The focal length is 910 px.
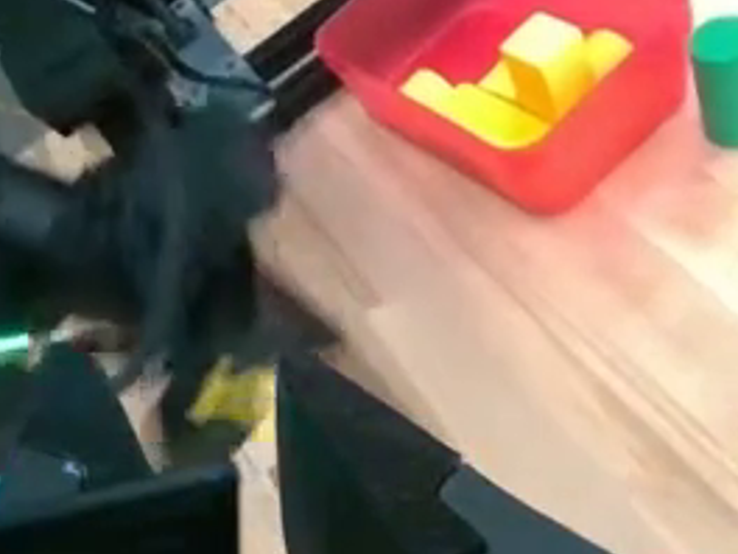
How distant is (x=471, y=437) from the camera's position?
0.450 metres

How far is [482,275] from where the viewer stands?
1.642 ft

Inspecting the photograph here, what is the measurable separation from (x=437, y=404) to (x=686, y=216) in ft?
0.497

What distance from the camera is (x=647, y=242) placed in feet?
1.560

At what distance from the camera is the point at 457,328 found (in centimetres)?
48.7

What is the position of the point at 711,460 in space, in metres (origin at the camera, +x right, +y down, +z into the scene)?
(0.137, 0.074, 0.407)

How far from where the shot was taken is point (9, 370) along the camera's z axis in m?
0.273

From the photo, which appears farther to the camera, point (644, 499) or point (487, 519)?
point (644, 499)

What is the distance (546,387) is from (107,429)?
0.389m

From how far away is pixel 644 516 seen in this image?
1.326ft

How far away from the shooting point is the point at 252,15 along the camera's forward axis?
72.0 cm

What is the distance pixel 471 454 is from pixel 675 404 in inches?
3.57

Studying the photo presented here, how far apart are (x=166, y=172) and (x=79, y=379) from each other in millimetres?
272

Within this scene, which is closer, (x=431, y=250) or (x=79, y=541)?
(x=79, y=541)

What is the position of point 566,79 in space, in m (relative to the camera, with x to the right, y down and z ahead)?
(0.100, -0.104, 0.496)

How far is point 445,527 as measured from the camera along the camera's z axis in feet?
0.231

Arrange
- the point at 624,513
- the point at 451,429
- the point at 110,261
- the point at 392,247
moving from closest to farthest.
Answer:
the point at 110,261
the point at 624,513
the point at 451,429
the point at 392,247

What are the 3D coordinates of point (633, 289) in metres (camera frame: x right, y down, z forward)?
(0.123, 0.005, 0.464)

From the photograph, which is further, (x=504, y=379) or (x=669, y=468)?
(x=504, y=379)

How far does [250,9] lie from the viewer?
72.7 cm

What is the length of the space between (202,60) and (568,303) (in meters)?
0.335

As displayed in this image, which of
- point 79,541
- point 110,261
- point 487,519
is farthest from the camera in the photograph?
point 110,261

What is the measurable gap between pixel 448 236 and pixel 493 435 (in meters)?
0.124
